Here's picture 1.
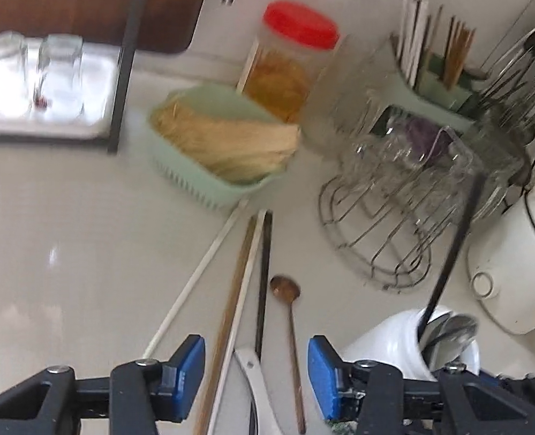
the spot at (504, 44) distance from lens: 54.7 cm.
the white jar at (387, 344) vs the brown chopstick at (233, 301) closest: The white jar.
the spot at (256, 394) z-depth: 30.6 cm.
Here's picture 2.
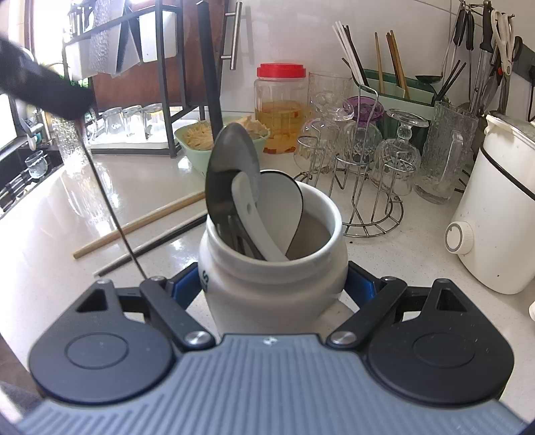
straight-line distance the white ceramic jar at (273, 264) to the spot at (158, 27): 42.6 cm.
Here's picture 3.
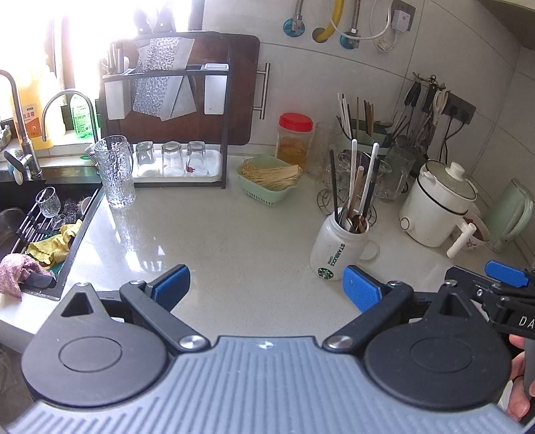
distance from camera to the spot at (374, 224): 61.2 cm.
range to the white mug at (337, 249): 40.9 cm.
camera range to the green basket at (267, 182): 58.8 cm.
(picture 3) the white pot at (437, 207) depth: 50.1 cm.
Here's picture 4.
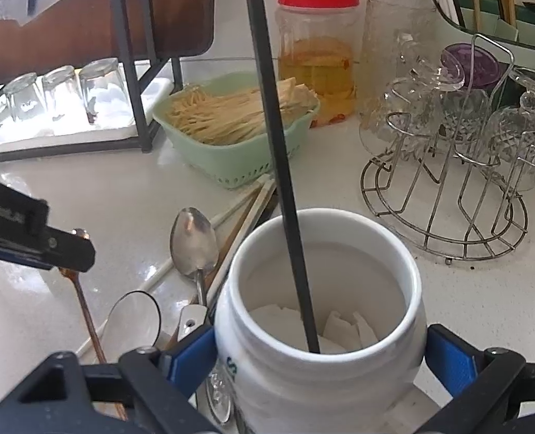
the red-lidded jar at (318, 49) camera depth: 40.0 cm.
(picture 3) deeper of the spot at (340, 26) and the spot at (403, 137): The spot at (403, 137).
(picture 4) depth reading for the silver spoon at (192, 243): 28.9 cm.
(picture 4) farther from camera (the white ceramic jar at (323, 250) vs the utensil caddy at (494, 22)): The utensil caddy.
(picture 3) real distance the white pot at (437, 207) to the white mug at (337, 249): 31.3 cm.
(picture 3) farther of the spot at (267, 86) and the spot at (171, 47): The spot at (267, 86).
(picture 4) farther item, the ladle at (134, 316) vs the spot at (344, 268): The ladle at (134, 316).
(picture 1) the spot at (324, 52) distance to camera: 44.9 cm.
